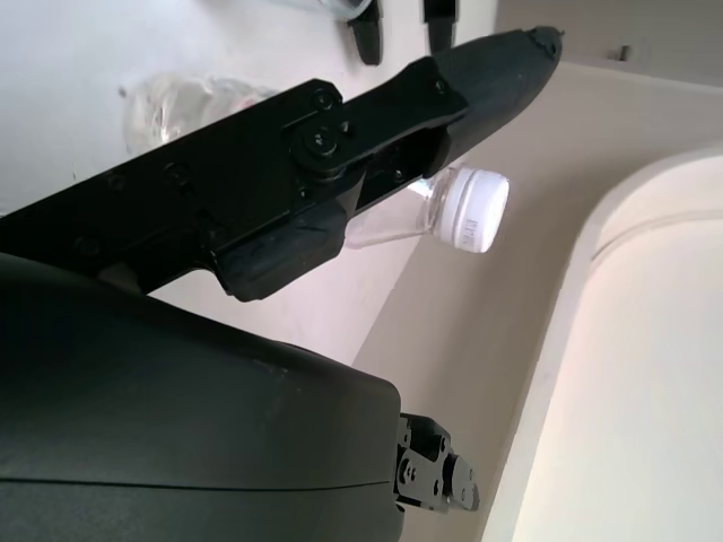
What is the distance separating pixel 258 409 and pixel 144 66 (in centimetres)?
19.8

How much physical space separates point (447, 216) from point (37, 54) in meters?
0.164

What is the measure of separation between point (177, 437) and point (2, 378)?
0.067ft

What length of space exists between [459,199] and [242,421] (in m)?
0.116

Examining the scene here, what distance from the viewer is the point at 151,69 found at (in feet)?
0.674

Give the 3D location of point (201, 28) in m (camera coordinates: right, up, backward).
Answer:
(-0.085, 0.123, -0.221)

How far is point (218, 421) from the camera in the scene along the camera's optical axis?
61 mm

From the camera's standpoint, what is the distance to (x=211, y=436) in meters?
0.060

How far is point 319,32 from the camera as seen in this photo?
307 millimetres

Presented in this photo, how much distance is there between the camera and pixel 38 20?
6.32 inches

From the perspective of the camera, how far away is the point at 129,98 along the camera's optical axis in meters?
0.201

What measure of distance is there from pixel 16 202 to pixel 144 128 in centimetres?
6.3

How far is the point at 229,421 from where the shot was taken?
6.2 centimetres

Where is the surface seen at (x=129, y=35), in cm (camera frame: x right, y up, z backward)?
(-10.5, 10.3, -19.1)

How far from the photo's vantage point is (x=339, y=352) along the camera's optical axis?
0.600 meters

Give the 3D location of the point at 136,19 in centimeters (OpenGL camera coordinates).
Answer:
(-10.2, 11.0, -19.1)

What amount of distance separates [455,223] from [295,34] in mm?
201

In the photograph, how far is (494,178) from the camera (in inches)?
6.22
